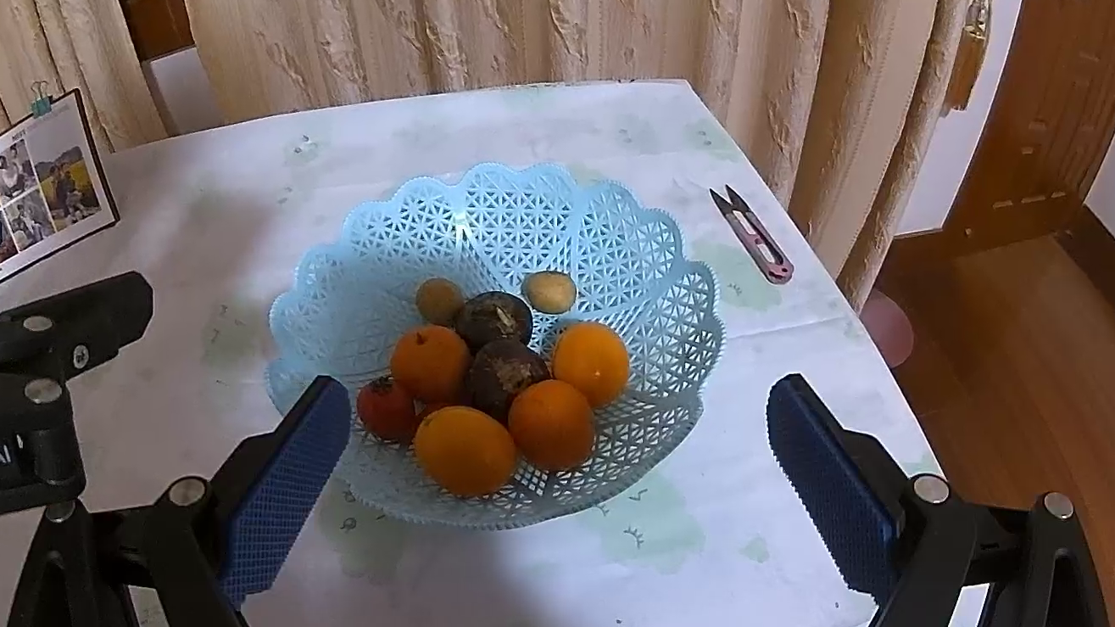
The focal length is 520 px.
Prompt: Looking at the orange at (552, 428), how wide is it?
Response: 3.4 cm

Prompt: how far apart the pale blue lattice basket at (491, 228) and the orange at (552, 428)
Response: 14.8 cm

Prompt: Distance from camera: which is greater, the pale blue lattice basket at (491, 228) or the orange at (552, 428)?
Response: The pale blue lattice basket

